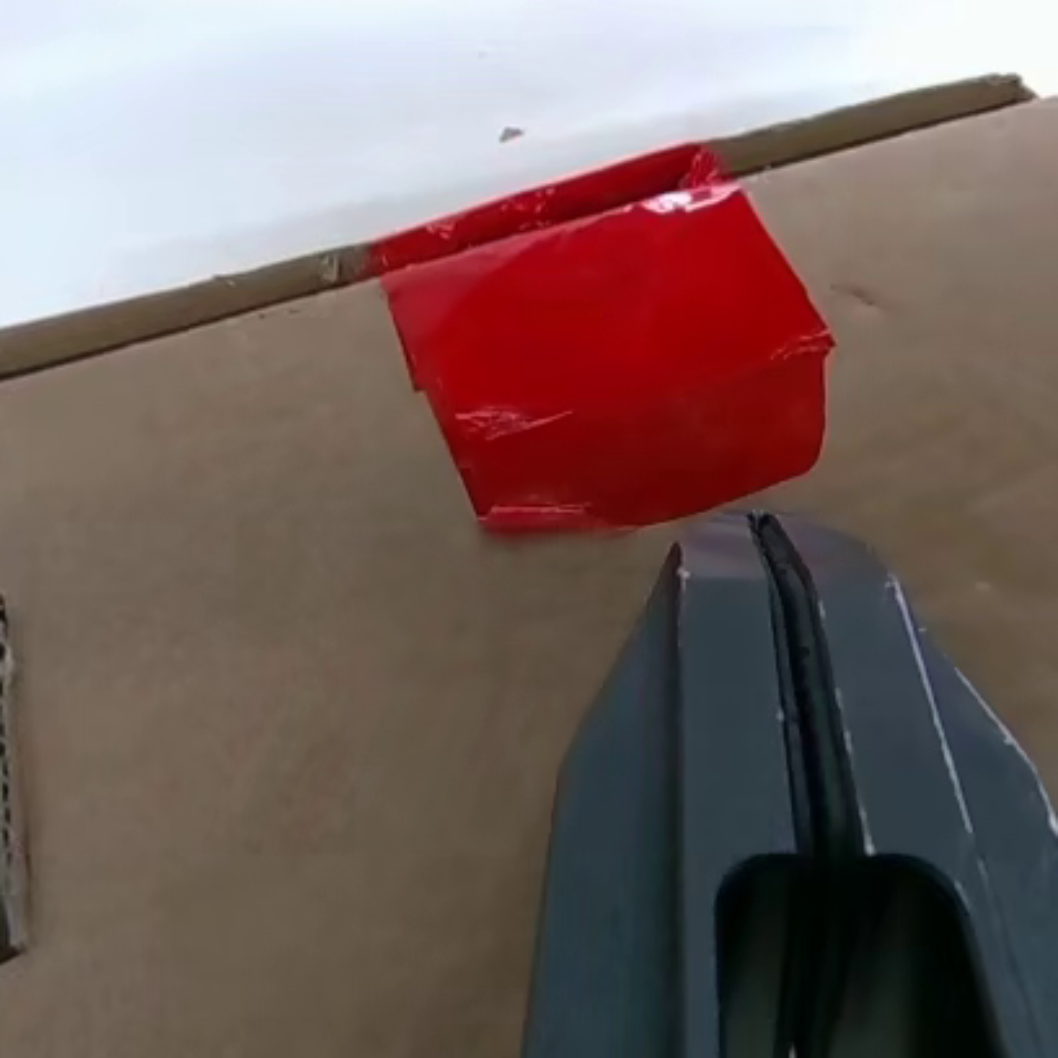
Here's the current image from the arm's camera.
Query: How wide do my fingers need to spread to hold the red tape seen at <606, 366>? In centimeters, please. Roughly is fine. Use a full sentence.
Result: The breadth of the red tape seen at <606, 366> is about 4 centimeters.
